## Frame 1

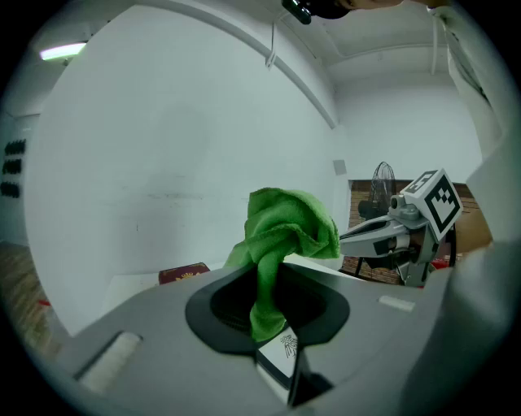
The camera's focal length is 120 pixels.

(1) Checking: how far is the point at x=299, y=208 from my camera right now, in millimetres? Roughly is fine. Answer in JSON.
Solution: {"answer_mm": 103}
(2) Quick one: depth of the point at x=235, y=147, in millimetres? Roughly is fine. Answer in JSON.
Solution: {"answer_mm": 512}
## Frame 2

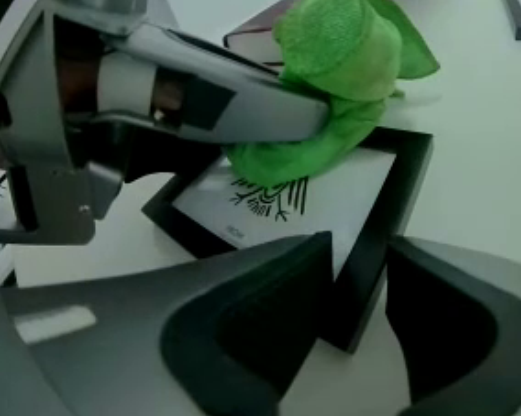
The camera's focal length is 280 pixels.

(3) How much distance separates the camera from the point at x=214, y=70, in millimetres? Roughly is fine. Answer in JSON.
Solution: {"answer_mm": 97}
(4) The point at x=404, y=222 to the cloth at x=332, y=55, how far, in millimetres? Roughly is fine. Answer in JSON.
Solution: {"answer_mm": 83}
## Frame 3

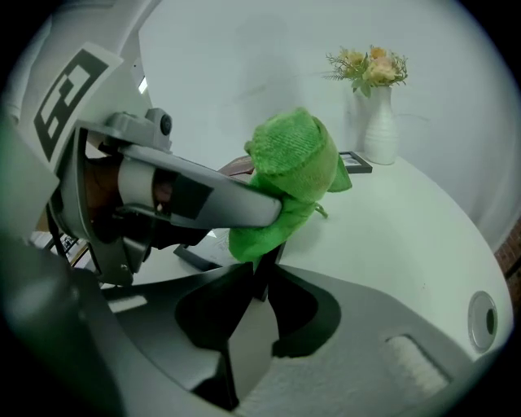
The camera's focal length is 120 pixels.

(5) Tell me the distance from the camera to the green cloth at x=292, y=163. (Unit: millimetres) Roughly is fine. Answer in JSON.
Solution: {"answer_mm": 68}
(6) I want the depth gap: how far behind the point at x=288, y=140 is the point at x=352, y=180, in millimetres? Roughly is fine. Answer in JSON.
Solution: {"answer_mm": 156}
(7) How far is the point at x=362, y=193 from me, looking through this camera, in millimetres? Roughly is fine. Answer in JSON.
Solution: {"answer_mm": 180}
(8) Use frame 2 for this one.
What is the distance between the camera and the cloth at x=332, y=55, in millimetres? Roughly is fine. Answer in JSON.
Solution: {"answer_mm": 88}
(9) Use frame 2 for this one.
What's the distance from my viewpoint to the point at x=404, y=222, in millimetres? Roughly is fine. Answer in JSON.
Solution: {"answer_mm": 121}
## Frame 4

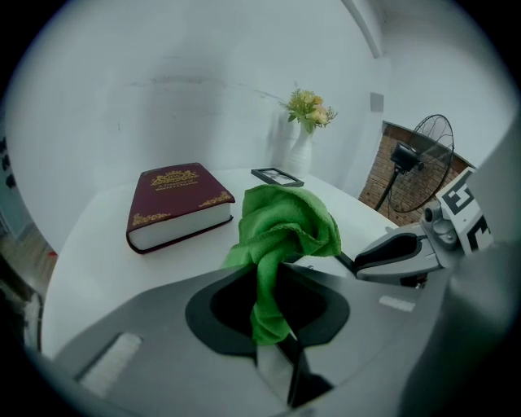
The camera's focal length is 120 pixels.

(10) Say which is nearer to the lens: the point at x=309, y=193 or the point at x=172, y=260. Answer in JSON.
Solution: {"answer": "point at x=309, y=193"}
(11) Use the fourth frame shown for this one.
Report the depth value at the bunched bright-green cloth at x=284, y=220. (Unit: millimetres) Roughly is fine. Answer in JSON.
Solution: {"answer_mm": 96}
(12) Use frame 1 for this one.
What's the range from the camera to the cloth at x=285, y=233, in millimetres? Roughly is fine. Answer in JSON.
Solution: {"answer_mm": 100}
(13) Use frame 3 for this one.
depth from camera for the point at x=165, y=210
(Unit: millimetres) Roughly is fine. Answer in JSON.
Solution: {"answer_mm": 67}
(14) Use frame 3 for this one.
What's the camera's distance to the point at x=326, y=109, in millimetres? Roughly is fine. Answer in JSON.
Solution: {"answer_mm": 326}
